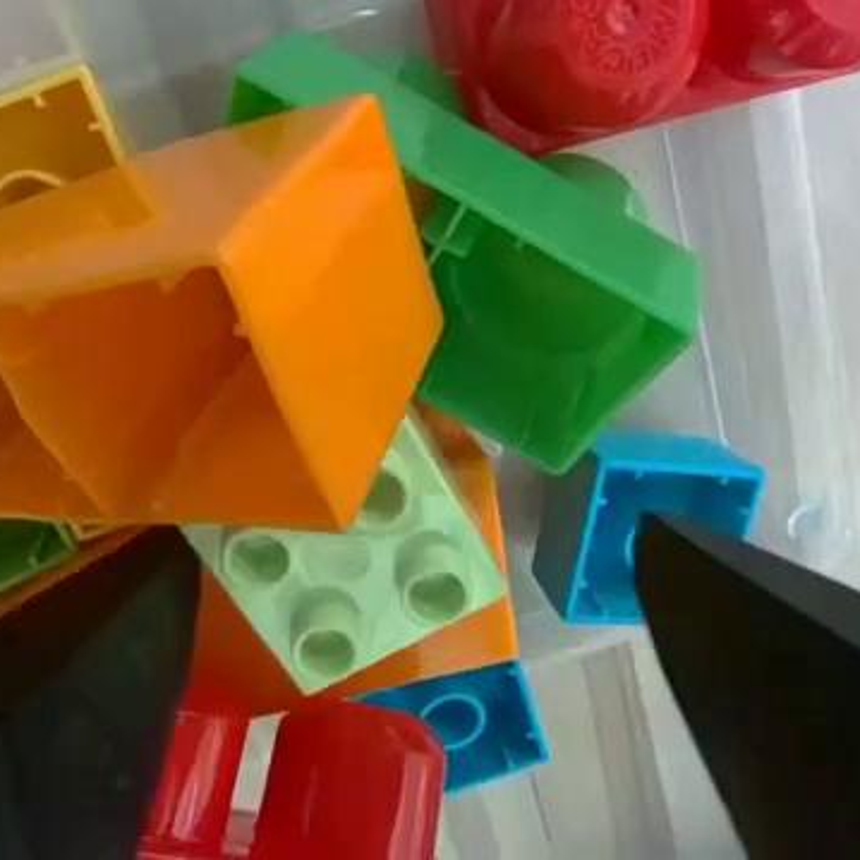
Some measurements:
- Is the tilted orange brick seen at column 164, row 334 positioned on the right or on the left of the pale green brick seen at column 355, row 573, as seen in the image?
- Left
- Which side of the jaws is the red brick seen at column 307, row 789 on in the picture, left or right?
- Left
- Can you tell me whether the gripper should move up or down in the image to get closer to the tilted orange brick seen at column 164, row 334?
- Up
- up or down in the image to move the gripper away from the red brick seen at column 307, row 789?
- Up
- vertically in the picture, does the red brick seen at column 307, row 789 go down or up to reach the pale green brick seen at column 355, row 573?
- Up
